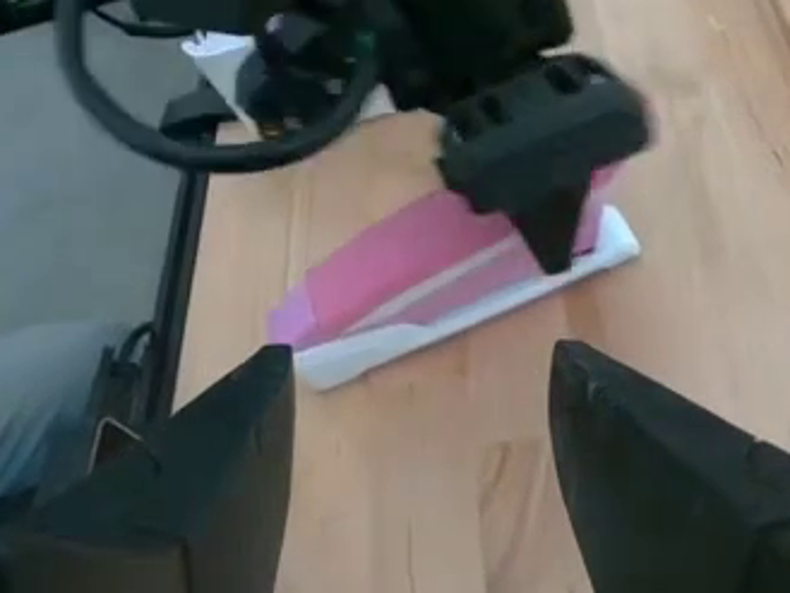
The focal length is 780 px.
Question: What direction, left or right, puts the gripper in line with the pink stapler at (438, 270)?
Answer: I'd say right.

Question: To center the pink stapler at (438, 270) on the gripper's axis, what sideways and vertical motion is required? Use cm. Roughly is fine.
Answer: It's 2 cm right and 7 cm down.

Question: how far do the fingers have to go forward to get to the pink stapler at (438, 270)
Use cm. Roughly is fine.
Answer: 20 cm more.

